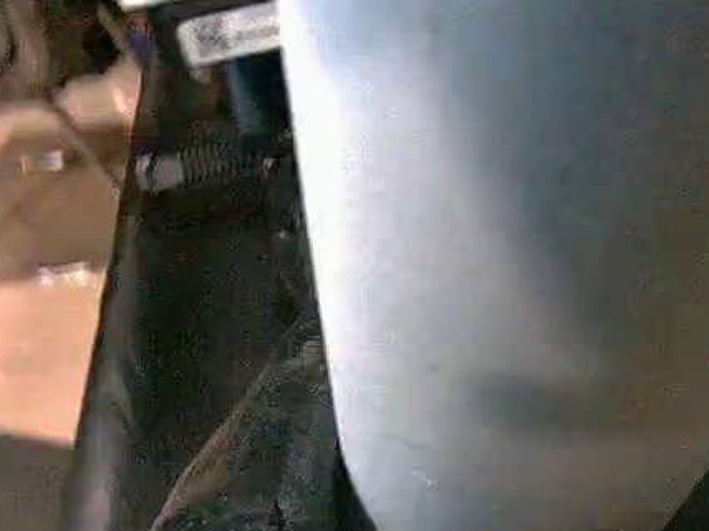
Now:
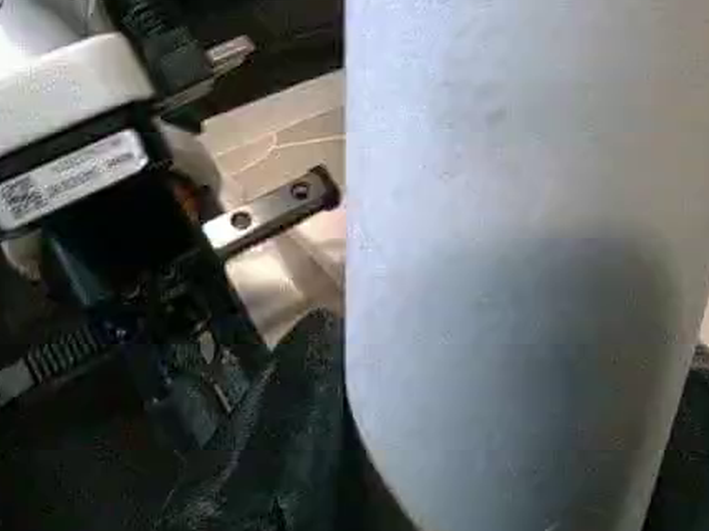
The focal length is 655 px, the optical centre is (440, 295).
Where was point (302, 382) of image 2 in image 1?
on the gripper
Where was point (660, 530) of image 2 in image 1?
on the gripper
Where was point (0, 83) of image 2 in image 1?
out of view
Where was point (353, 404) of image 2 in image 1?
on the gripper
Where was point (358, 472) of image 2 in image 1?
on the gripper
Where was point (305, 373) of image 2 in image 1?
on the gripper
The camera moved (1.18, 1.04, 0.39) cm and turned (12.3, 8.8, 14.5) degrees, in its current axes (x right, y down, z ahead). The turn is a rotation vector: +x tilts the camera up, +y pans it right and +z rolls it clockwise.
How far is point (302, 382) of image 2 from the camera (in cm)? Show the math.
Match in image 1: it moves with the camera, so can't triangulate
Estimated depth ≈ 7.9 cm
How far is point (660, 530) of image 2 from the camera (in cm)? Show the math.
Match in image 1: it moves with the camera, so can't triangulate
Estimated depth ≈ 8.0 cm
